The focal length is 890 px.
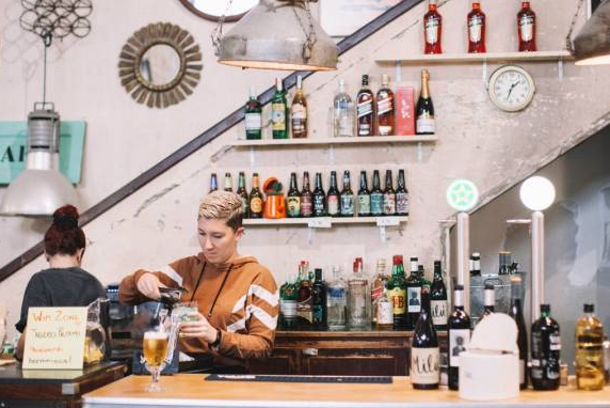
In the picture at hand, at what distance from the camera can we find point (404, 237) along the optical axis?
17.5 feet

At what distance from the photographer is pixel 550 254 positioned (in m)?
6.47

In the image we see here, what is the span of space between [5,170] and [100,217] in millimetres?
907

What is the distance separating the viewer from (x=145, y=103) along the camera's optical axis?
236 inches

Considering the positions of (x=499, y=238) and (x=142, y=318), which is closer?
(x=142, y=318)

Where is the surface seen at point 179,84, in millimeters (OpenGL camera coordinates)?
(-843, 800, -5989)

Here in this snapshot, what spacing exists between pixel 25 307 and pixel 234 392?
3.96 feet

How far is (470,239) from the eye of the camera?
21.6 ft

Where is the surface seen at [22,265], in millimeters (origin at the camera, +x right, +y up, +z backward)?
(-1804, -392, -5743)

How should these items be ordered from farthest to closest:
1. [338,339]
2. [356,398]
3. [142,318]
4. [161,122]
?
[161,122]
[338,339]
[142,318]
[356,398]

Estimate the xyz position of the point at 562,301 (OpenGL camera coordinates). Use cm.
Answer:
(186, -71, -640)

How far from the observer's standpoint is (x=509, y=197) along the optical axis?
659 cm

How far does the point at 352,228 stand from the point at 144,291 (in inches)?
81.3

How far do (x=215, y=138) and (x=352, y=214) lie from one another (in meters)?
0.97

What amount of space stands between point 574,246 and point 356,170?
2.02m

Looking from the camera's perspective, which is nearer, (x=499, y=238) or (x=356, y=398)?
(x=356, y=398)

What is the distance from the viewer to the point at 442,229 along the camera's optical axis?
5270 millimetres

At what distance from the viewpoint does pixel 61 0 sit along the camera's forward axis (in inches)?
241

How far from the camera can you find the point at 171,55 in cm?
603

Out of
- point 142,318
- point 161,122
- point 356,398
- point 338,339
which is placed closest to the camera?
point 356,398

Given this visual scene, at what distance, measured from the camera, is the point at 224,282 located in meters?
3.70

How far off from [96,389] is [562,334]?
14.4 ft
